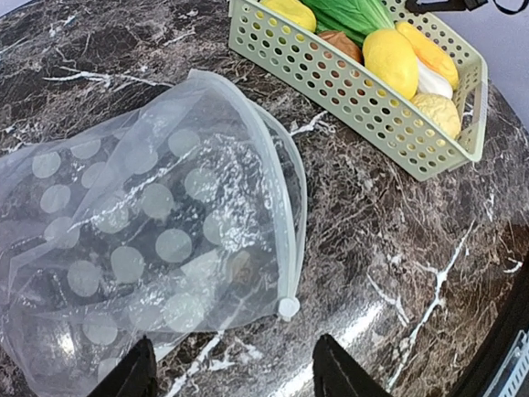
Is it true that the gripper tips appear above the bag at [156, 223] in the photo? no
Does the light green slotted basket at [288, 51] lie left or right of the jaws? right
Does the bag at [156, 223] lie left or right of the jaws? left
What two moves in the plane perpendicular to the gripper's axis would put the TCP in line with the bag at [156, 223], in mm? left by 61; down by 41
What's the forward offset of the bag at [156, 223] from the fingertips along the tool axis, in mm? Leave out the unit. 150
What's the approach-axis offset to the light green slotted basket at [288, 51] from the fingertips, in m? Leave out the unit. 0.252
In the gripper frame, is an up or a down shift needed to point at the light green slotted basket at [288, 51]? up
